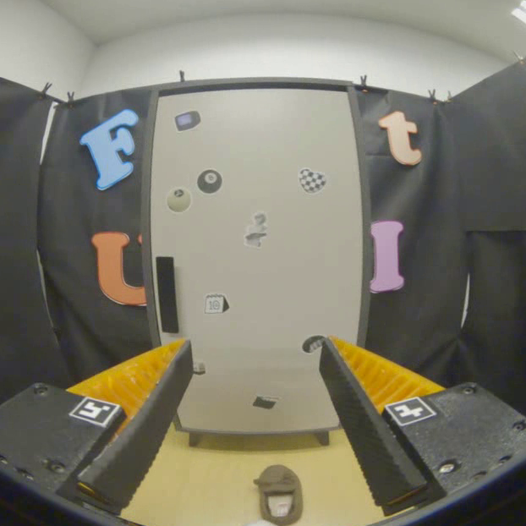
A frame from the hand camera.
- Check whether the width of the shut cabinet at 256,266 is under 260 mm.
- No.
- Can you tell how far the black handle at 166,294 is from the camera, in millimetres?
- 442 mm.
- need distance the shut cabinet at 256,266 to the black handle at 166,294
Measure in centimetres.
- 16.1 cm.
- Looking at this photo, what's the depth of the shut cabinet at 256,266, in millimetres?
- 451 mm.
